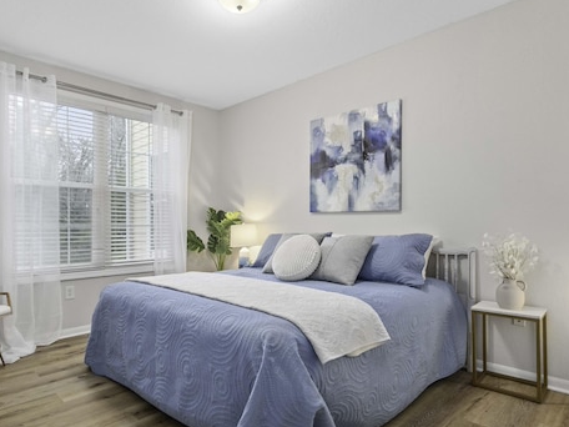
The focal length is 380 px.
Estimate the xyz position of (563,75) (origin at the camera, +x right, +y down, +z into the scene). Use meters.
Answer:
(1.78, -0.88, 2.61)

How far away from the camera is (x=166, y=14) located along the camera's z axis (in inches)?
108

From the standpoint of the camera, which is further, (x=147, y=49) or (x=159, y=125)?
(x=159, y=125)

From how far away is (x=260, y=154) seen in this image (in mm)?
4509

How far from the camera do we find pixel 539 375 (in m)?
2.34

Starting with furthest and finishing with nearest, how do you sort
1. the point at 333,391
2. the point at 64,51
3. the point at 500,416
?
1. the point at 64,51
2. the point at 500,416
3. the point at 333,391

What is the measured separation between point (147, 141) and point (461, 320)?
3509 millimetres

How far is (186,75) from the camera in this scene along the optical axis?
3.87 m

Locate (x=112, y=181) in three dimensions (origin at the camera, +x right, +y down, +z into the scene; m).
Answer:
(-1.83, -0.34, 3.93)

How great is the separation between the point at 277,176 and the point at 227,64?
131cm

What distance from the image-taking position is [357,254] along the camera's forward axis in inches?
113

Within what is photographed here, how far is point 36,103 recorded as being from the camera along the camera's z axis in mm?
3284

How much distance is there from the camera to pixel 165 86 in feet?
13.7

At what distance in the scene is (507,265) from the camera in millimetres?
2599

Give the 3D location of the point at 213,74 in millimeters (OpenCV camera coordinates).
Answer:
(-729, -1418, 3864)

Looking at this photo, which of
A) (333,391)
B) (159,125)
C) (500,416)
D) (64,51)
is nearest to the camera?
(333,391)

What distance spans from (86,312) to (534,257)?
152 inches

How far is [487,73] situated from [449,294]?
1.62 metres

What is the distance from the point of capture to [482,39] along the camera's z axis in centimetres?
294

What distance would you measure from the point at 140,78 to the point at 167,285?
2.48 m

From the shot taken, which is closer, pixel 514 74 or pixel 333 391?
pixel 333 391

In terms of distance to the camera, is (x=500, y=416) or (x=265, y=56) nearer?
(x=500, y=416)

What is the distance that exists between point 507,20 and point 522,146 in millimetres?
903
